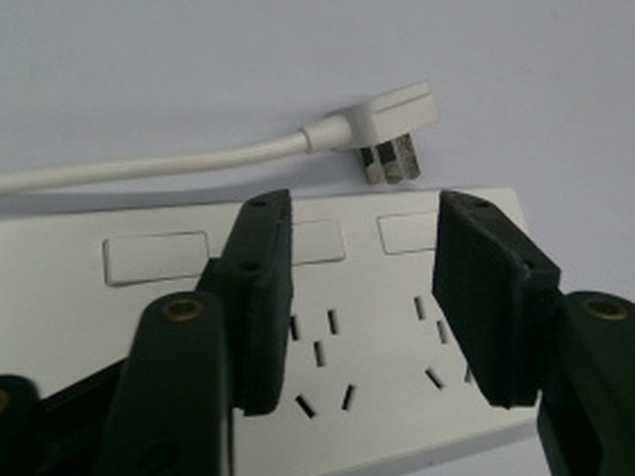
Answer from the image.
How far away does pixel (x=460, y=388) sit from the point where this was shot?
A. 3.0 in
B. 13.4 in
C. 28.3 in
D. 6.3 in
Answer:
D.
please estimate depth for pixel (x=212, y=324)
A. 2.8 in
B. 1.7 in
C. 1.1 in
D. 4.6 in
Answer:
A.
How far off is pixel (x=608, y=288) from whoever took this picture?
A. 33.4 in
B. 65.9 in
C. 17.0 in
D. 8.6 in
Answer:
D.
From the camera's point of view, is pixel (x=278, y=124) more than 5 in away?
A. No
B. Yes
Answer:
B.
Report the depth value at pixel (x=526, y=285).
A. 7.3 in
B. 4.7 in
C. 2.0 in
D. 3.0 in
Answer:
D.
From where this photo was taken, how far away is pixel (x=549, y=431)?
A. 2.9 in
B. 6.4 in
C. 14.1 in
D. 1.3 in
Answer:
A.
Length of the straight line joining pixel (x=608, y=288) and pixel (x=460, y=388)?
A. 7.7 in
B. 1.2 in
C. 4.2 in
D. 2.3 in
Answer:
C.
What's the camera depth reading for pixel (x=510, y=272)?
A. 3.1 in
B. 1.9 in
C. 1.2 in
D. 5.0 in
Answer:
A.
